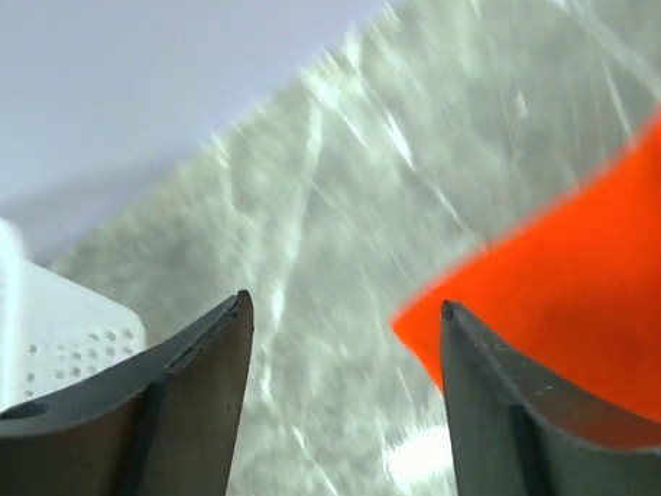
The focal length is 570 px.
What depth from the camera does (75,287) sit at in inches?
11.86

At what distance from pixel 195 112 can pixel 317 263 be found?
122 millimetres

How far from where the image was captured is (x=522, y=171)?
9.77 inches

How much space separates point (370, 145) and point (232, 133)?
97 millimetres

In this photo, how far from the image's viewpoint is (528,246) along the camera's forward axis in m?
0.216

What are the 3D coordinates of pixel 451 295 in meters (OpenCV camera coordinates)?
(0.049, 0.019, 0.225)

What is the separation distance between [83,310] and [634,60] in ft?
0.949

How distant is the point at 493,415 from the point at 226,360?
0.061m

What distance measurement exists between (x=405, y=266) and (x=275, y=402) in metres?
0.100

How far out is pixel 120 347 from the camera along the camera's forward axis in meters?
0.325

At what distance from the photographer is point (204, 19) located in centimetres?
28.3

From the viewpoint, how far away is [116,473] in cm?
7.4

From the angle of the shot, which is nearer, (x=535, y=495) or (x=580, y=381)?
(x=535, y=495)

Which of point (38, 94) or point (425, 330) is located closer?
point (425, 330)

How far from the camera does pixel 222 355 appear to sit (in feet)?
0.396

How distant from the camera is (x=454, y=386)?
0.125 metres

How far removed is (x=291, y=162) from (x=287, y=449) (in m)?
0.152

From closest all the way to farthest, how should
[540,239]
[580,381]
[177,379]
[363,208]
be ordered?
[177,379] < [580,381] < [540,239] < [363,208]

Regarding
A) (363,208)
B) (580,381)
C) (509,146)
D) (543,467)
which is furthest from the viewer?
(363,208)

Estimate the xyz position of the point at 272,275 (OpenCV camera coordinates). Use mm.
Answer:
(-31, 15, 312)

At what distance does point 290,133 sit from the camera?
1.055ft

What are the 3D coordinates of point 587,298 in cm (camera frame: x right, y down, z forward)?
(9.4, 1.8, 19.9)

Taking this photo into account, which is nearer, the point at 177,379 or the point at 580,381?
the point at 177,379
